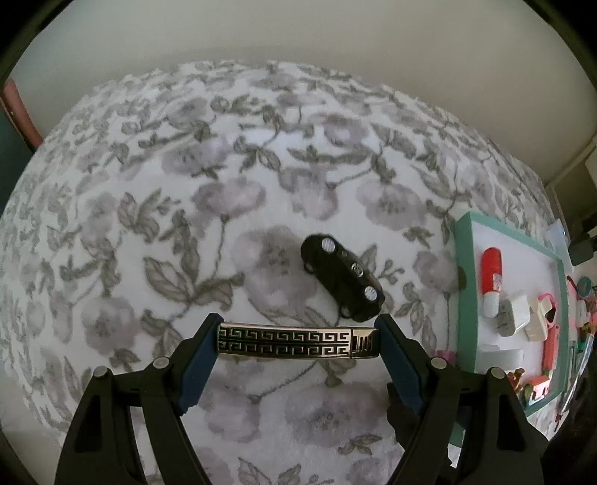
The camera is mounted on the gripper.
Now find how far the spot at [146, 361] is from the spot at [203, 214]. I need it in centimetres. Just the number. 13.7
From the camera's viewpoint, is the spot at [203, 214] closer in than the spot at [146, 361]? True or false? False
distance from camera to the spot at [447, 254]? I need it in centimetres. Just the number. 19.6
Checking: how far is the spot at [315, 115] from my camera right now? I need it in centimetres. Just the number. 24.4
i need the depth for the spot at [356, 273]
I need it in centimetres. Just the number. 15.0
